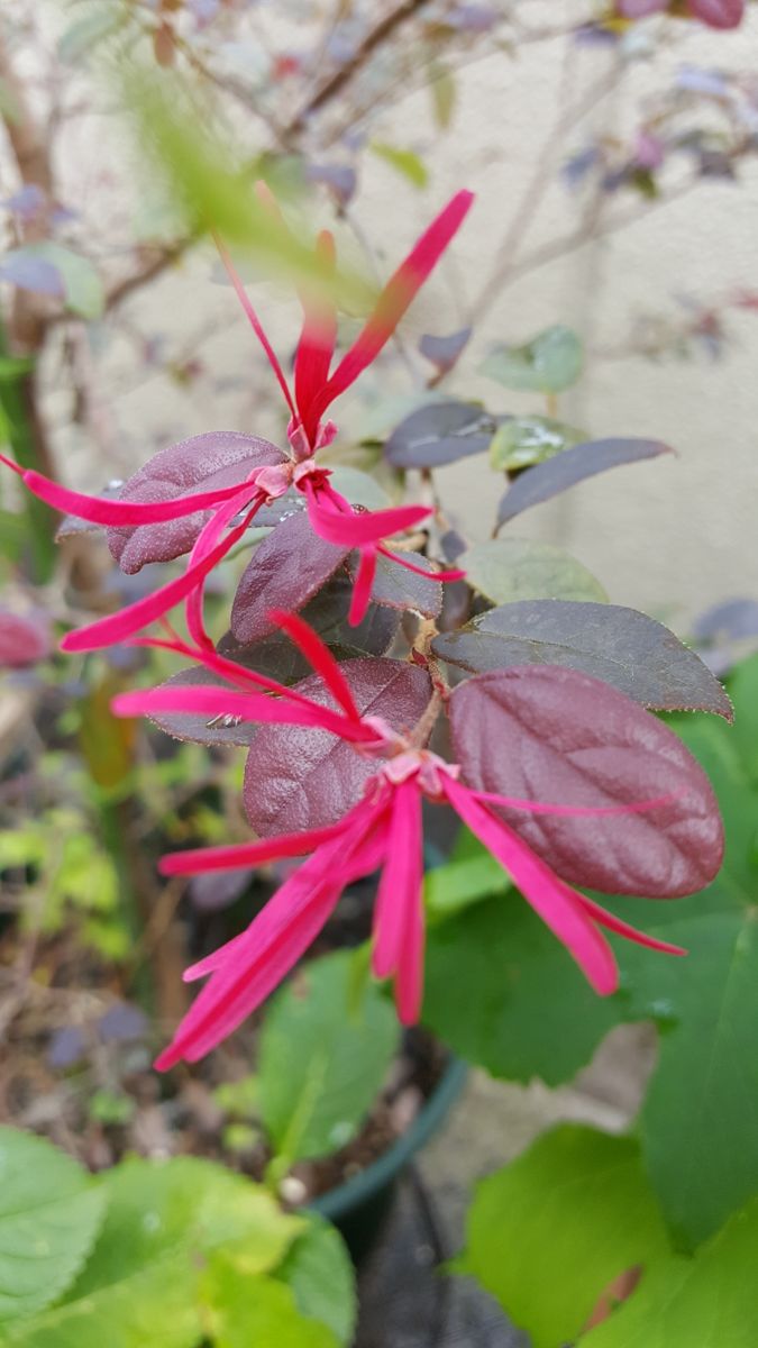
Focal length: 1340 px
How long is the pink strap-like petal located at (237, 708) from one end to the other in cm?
approximately 2.4 cm

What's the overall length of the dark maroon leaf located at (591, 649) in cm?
approximately 3.3 cm

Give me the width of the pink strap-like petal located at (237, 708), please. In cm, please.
approximately 0.2 cm

